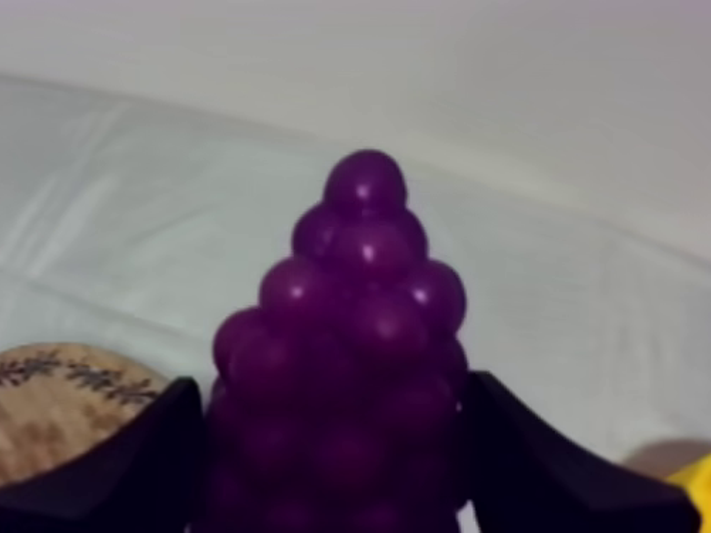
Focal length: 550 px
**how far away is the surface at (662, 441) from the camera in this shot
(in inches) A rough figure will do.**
14in

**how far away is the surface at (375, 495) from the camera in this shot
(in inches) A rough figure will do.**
4in

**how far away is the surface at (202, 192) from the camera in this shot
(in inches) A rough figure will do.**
18in

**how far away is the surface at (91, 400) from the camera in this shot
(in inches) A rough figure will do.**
14in

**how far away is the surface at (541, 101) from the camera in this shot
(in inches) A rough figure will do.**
15in

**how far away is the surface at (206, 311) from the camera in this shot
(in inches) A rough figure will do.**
16in

